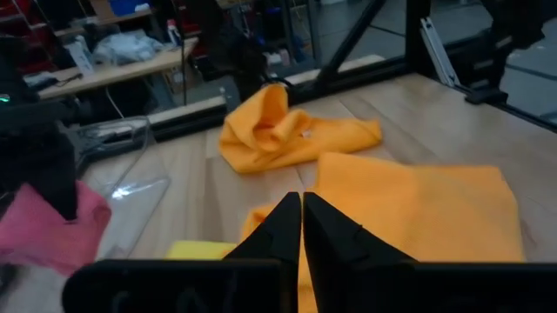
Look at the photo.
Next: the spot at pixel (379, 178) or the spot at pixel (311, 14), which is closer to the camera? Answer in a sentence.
The spot at pixel (379, 178) is closest.
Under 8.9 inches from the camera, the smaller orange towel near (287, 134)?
No.
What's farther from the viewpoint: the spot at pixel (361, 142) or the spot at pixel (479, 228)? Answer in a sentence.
The spot at pixel (361, 142) is further away.
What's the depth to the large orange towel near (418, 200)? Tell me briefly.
Approximately 9.6 inches.
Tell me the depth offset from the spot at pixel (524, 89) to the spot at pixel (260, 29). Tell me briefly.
About 34.0 inches.
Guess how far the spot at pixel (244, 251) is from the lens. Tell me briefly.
Estimated at 2.5 inches.
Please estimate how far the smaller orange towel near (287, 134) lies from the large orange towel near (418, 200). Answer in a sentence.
The distance is about 8.5 inches.
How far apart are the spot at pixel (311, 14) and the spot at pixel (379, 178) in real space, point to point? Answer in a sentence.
It's about 96.3 inches.
